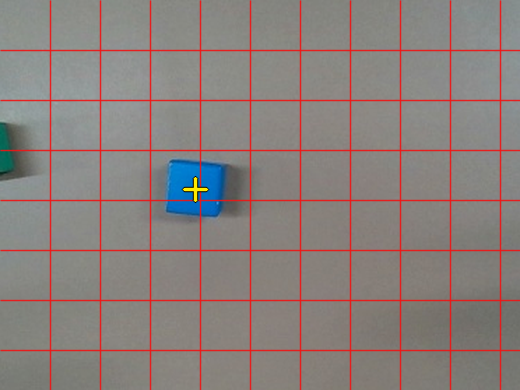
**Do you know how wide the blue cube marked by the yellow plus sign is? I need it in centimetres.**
5.5 centimeters

